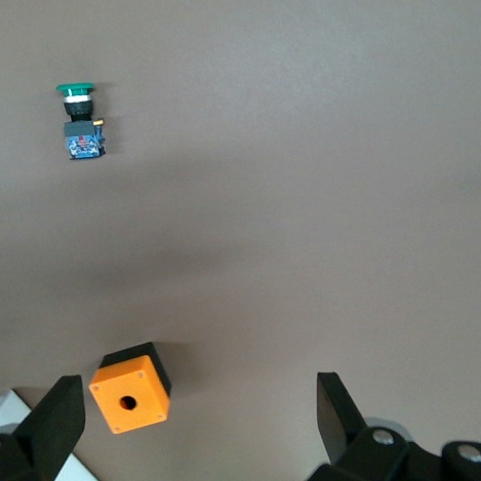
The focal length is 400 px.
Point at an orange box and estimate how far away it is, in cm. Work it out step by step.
Pixel: (129, 386)
Edges: (118, 352), (143, 426)
Apparent span = sqrt((143 - 118)**2 + (426 - 352)**2) = 78 px
Actual span ~ 9.7 cm
Distance from the camera = focal length * actual span / apparent span = 400 * 9.7 / 78 = 49.7 cm
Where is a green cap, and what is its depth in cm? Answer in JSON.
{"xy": [75, 88], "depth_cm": 41.2}
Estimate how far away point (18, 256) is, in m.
0.49
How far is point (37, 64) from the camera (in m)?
0.43
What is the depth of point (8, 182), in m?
0.47
